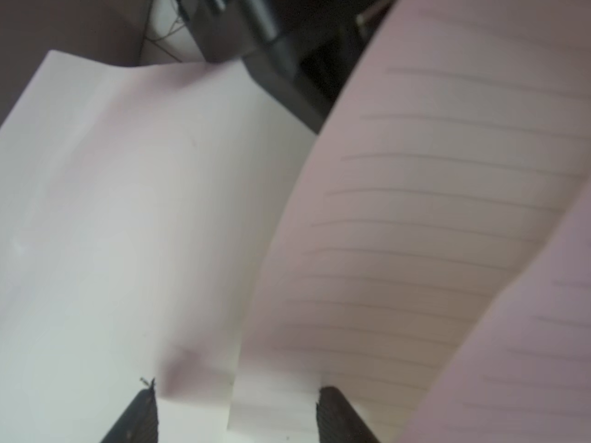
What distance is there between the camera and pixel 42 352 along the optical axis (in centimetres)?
9.3

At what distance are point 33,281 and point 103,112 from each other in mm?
57

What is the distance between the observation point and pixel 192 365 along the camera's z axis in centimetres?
9.7

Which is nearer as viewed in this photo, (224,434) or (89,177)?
(89,177)

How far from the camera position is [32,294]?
0.288ft

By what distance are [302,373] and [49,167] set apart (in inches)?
4.06

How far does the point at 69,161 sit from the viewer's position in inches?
3.43

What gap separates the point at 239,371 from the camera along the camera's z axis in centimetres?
9.7

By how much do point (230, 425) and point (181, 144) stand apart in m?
0.09

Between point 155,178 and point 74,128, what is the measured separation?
0.04 metres

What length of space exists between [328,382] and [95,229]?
0.274 ft

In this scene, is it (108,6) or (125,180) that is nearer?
(125,180)

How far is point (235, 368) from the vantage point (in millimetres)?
100

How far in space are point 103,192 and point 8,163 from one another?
0.05m

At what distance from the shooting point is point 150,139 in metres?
0.08

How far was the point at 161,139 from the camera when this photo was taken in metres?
0.08

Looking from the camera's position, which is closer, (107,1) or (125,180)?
(125,180)

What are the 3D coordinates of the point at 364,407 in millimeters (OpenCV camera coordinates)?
(20, 52, 97)

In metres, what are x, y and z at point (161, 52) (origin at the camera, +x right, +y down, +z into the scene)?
(-0.051, -0.059, 0.111)

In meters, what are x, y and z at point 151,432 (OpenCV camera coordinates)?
(-0.041, 0.056, 0.080)

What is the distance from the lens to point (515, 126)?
0.08 meters
